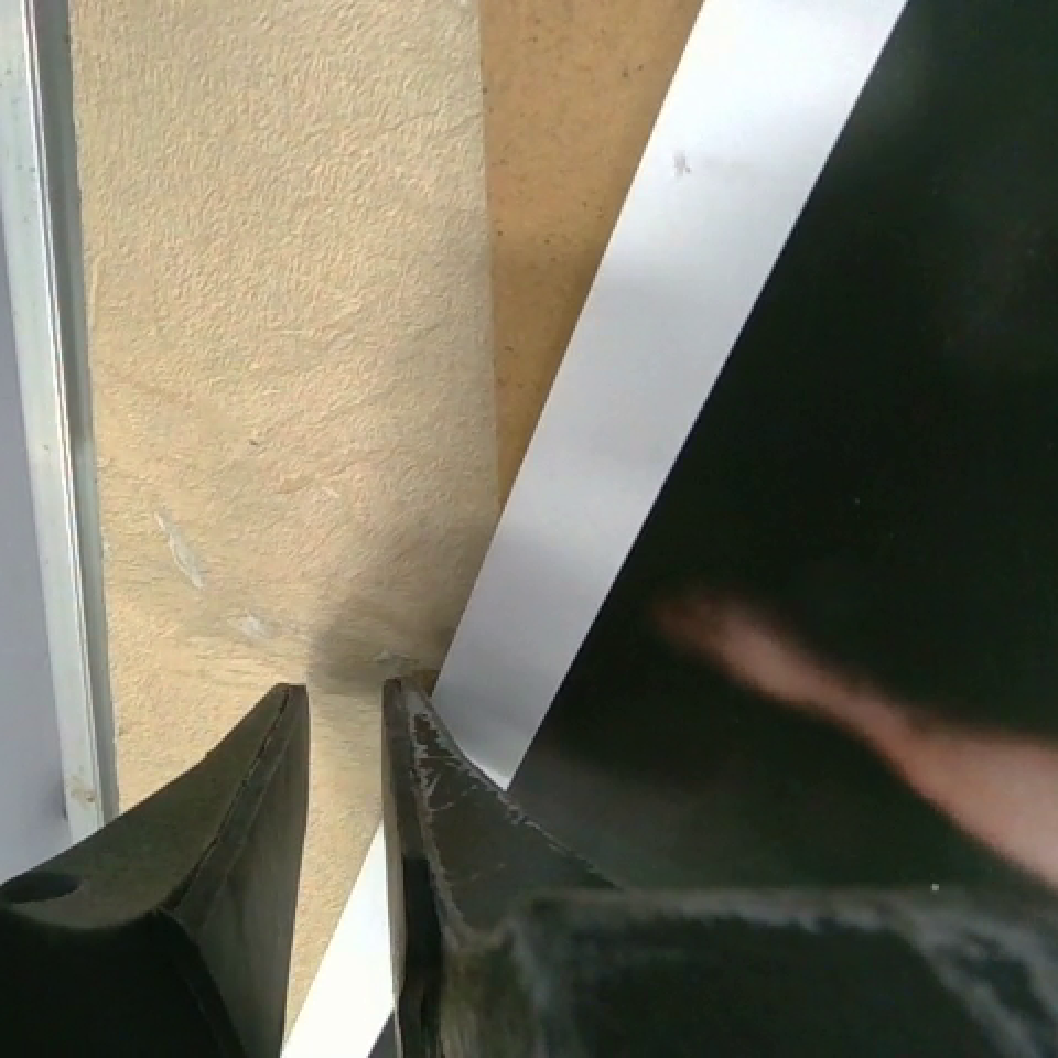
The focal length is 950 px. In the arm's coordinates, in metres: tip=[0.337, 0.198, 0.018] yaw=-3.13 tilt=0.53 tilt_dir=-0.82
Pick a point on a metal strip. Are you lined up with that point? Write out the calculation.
Metal strip: at (62, 395)
Spot straight below the gripper: (357, 685)
Offset right in the picture: about -0.060 m
Offset up in the picture: about 0.038 m
Picture right, in the arm's axes = (cos(yaw), sin(yaw)) = (cos(-3.13), sin(-3.13)) = (-1.000, -0.012)
Picture up, in the arm's axes = (-sin(yaw), cos(yaw)) = (0.012, -1.000)
Move = offset right * picture right + offset up * picture up = -0.060 * (-1.000, -0.012) + 0.038 * (0.012, -1.000) = (0.060, -0.037) m
New position = tip + move = (0.337, 0.198) + (0.060, -0.037) = (0.397, 0.161) m
Length of the move = sqrt(0.060^2 + (-0.037)^2) = 0.070 m
Lined up (within 0.02 m)? 0.070 >= 0.02, so no
